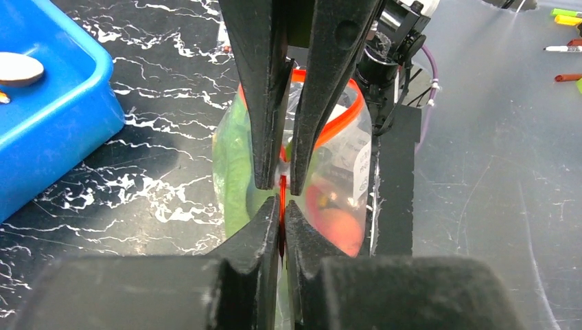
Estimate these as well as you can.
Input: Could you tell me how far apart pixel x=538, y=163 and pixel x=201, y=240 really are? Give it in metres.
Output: ~0.515 m
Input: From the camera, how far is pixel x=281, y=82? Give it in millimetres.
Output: ~124 mm
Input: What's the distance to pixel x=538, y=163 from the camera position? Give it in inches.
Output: ~17.8 in
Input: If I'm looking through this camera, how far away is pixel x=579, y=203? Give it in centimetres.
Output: ~42.9 cm
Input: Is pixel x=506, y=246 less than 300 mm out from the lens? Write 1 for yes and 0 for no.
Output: 0
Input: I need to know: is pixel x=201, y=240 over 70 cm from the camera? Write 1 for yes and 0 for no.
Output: 0
